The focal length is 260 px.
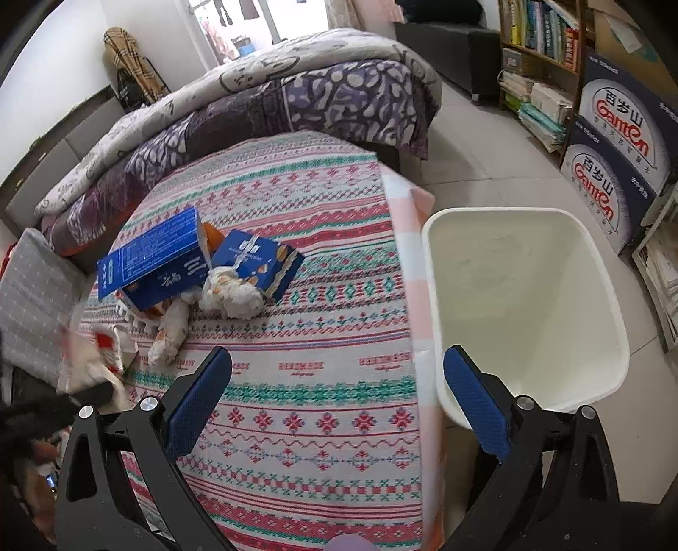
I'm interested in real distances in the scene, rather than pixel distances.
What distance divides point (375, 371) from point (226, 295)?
147 millimetres

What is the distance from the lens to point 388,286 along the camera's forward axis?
0.770 feet

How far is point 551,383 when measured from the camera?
0.27 metres

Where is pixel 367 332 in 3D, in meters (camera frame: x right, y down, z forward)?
(0.024, 0.047, 0.218)

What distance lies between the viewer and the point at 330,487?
154 mm

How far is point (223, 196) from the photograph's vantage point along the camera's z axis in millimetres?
372

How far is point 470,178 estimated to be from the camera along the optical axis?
66.1cm

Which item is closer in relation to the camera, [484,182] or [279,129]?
[279,129]

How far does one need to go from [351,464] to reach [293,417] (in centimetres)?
6.1

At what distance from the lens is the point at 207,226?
316 mm

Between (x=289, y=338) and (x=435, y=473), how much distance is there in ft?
0.56

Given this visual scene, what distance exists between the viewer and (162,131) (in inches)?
21.58

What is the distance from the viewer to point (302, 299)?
24.9 centimetres

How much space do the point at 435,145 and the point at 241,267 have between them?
80.8 centimetres

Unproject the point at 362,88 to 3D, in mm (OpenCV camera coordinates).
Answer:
(46, -378, 424)

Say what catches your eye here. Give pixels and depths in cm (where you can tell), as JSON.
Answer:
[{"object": "quilt", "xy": [296, 93], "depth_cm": 44.6}, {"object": "floor", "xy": [479, 140], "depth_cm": 75.8}, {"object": "table", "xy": [305, 407], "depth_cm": 19.4}, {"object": "patterned cloth", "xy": [321, 263], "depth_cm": 26.4}, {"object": "grey cushion", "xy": [38, 296]}, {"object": "wooden bookshelf", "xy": [546, 38]}]

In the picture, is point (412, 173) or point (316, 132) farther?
point (412, 173)

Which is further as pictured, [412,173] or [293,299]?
[412,173]
